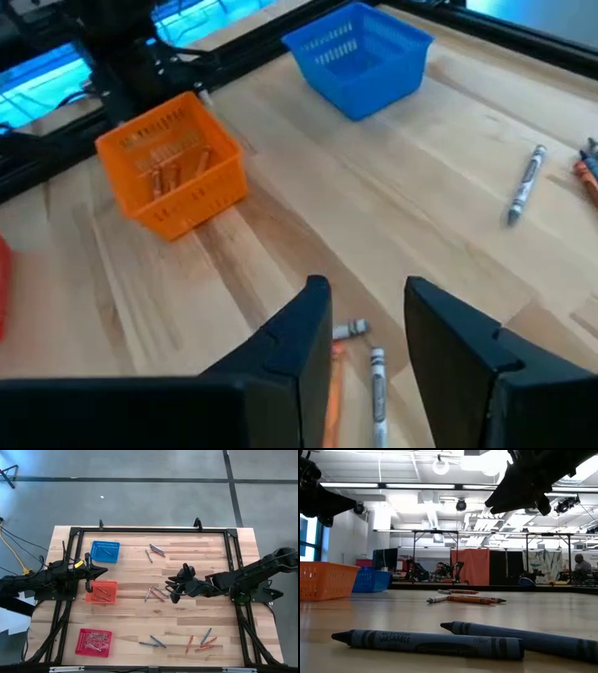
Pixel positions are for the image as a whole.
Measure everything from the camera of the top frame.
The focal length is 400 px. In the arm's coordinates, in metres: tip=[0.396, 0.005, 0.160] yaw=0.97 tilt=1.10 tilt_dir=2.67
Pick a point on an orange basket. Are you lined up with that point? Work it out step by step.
Orange basket: pixel (173, 161)
Spot straight below the gripper: (424, 446)
Gap right in the image ~ -0.238 m
Gap up in the image ~ 0.300 m
Image right, in the arm's axes = (cos(yaw), sin(yaw)) = (cos(0.97), sin(0.97)) = (0.565, 0.825)
Image up, in the arm's axes = (-sin(yaw), cos(yaw)) = (-0.825, 0.565)
Move = gap right * image right + gap up * image up = -0.238 * (0.565, 0.825) + 0.300 * (-0.825, 0.565) = (-0.382, -0.027) m
Goal = tip + move = (0.396, 0.005) + (-0.382, -0.027) = (0.014, -0.022) m
Length of the move = sqrt((-0.382)**2 + (-0.027)**2) = 0.383 m
Lined up (within 0.02 m)? 0.383 >= 0.02, so no
